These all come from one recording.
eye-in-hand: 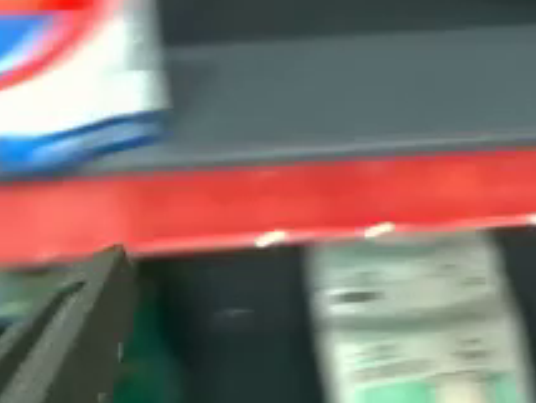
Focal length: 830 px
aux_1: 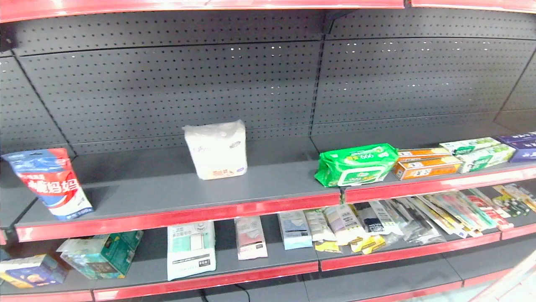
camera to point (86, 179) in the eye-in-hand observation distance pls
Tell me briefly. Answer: About 42.7 centimeters.
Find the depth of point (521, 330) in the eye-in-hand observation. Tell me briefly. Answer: 82.6 centimeters from the camera.
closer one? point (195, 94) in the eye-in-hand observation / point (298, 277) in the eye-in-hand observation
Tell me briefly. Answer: I'd say point (195, 94) in the eye-in-hand observation.
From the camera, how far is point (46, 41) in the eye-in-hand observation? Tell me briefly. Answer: Estimated at 40.7 centimeters.
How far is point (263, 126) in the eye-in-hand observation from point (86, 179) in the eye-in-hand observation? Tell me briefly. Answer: Around 9.1 centimeters.
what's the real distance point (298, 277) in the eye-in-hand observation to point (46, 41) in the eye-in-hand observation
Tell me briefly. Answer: That's roughly 49.0 centimeters.
